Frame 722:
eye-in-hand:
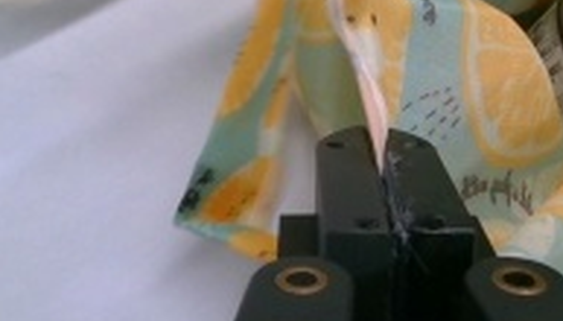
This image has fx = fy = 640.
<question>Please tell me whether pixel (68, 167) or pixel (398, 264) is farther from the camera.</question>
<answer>pixel (68, 167)</answer>
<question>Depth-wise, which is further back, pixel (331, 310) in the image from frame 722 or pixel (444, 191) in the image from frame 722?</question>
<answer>pixel (444, 191) in the image from frame 722</answer>
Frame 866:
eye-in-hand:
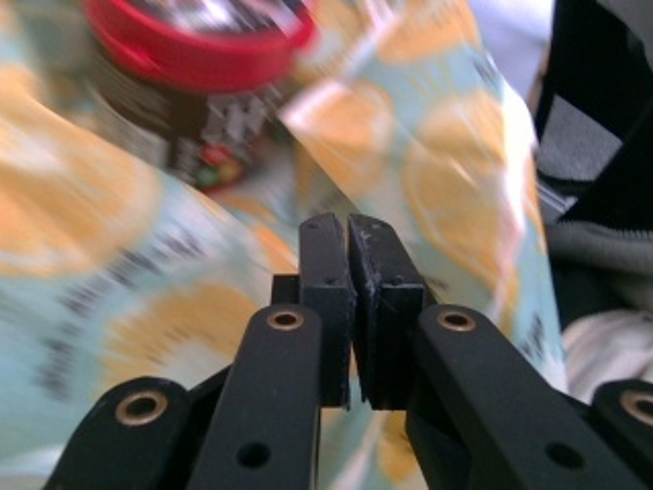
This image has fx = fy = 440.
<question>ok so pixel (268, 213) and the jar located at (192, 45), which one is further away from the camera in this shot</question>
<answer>pixel (268, 213)</answer>
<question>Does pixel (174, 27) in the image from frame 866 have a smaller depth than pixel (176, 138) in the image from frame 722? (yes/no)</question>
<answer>yes</answer>
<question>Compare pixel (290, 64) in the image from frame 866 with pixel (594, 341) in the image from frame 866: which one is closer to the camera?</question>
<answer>pixel (290, 64) in the image from frame 866</answer>
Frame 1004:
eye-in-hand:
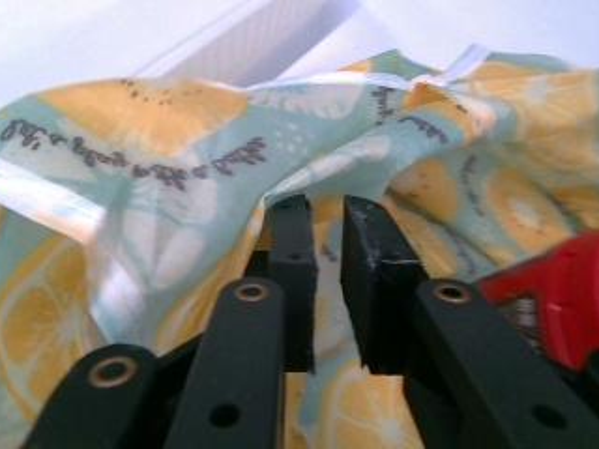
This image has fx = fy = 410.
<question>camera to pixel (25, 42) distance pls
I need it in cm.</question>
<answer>approximately 14.5 cm</answer>
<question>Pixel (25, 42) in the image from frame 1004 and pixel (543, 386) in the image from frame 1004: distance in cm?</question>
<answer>approximately 18.4 cm</answer>
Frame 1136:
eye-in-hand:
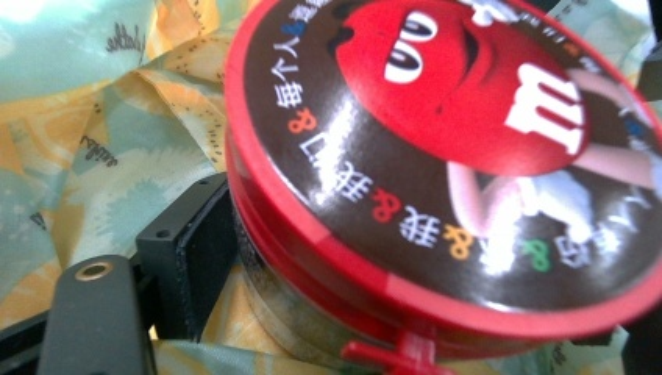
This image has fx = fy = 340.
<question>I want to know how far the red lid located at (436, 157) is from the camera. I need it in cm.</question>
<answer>approximately 3.7 cm</answer>
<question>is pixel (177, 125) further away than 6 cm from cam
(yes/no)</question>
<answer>yes</answer>
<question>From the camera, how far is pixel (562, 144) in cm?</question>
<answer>approximately 4.2 cm</answer>
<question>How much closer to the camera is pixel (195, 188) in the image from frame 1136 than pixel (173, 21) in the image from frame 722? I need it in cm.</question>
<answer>15.3 cm</answer>
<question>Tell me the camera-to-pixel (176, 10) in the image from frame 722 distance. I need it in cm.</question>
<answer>approximately 22.3 cm</answer>
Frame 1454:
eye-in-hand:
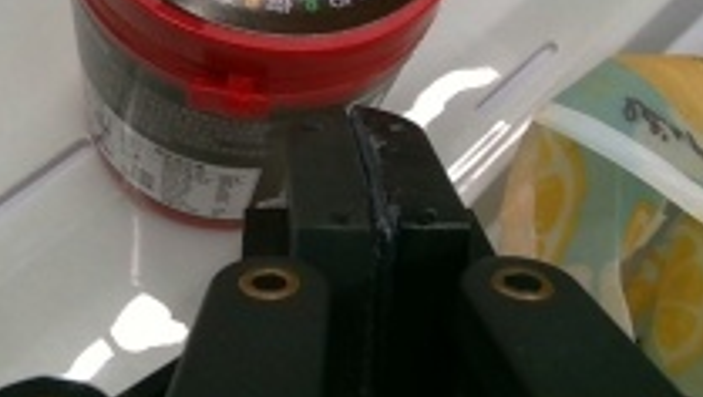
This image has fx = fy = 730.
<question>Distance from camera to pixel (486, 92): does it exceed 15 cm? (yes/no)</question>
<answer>yes</answer>
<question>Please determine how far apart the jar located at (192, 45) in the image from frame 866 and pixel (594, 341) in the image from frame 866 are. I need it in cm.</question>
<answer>approximately 29.0 cm</answer>
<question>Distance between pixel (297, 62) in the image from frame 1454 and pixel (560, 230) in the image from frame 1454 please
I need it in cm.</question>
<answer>approximately 5.6 cm</answer>
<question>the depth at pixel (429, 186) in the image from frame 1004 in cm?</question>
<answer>approximately 15.0 cm</answer>
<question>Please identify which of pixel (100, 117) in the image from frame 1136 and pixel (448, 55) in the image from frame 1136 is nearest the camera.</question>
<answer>pixel (448, 55) in the image from frame 1136</answer>
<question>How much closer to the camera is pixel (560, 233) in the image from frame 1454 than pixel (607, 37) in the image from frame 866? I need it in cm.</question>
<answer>22.3 cm</answer>
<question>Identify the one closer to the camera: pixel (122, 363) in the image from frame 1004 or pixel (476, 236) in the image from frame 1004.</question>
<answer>pixel (122, 363) in the image from frame 1004</answer>
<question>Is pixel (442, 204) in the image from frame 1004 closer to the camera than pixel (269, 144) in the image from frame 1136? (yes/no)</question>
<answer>no</answer>
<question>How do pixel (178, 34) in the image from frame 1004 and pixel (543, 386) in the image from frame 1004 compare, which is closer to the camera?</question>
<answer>pixel (543, 386) in the image from frame 1004</answer>
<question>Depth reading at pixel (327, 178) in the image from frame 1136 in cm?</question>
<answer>approximately 3.4 cm</answer>
